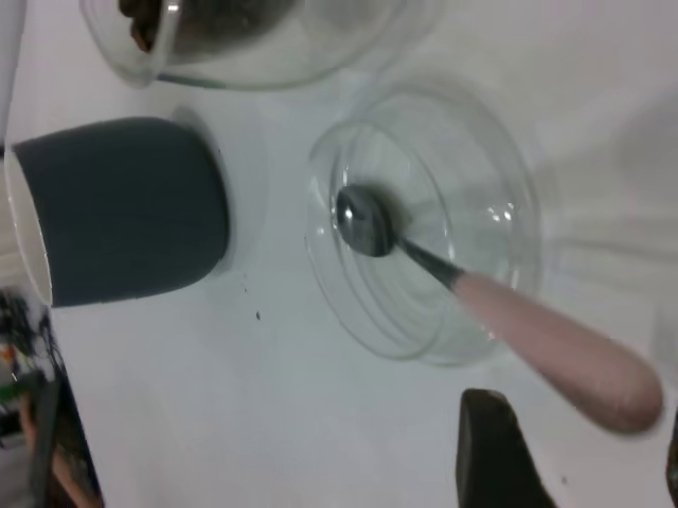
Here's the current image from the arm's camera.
please estimate depth for the spot at column 521, row 167 -> About 0.172 m.
What's the distance to the spot at column 23, row 467 from the camera position? -> That's 2.768 m.
Depth check: which is nearer the camera, the spot at column 555, row 491 or the spot at column 667, row 232? -> Pretty sure it's the spot at column 667, row 232.
Work out which of the spot at column 260, row 342 and the spot at column 484, row 37 is closer to the camera. -> It's the spot at column 484, row 37.
Depth of the spot at column 219, row 334 from the viewer? -> Somewhere near 0.388 m.
How far is the spot at column 23, row 467 away from the spot at column 521, row 167? -> ~3.071 m
